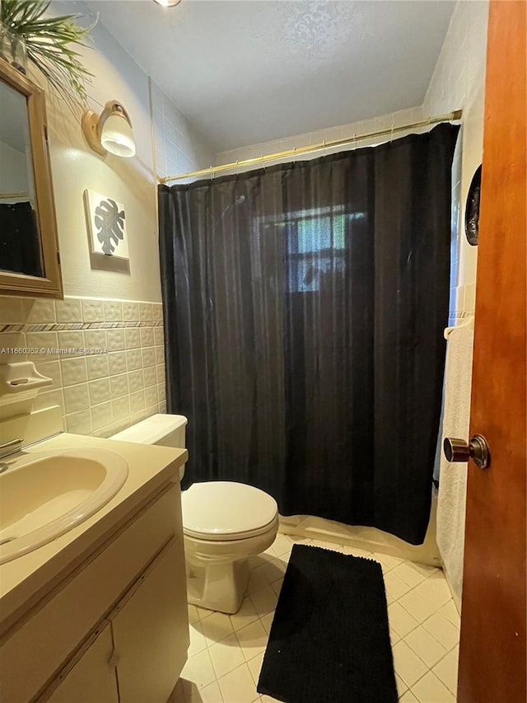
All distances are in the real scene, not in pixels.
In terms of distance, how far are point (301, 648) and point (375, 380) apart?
42.3 inches

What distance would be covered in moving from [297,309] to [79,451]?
3.54 ft

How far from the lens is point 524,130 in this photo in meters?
0.46

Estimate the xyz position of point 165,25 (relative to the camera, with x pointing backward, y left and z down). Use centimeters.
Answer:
(-125, 41, -138)

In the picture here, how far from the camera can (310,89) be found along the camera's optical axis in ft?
5.27

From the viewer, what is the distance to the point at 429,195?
1245mm

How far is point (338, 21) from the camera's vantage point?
49.0 inches

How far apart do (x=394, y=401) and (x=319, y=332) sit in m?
0.47

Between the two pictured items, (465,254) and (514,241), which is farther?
(465,254)

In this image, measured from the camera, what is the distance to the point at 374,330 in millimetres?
1381

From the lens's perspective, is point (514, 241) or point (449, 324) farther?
point (449, 324)

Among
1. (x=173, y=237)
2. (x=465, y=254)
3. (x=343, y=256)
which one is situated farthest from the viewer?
(x=173, y=237)

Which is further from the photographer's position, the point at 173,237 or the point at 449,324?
the point at 173,237

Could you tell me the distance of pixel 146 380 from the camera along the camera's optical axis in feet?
5.07

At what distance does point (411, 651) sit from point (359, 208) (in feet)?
5.80

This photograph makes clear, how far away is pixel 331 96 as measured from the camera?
5.47ft

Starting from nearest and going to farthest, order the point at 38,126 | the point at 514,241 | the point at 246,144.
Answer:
the point at 514,241 → the point at 38,126 → the point at 246,144

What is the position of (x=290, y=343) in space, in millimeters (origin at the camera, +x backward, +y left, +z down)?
(-1532, -139, -43)

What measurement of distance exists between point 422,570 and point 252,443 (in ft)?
3.30

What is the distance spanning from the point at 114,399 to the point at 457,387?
139 centimetres

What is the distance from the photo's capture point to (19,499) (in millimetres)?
799

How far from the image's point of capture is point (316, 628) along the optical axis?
116 cm

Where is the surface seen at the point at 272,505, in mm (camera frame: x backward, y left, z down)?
(-1235, -36, 644)
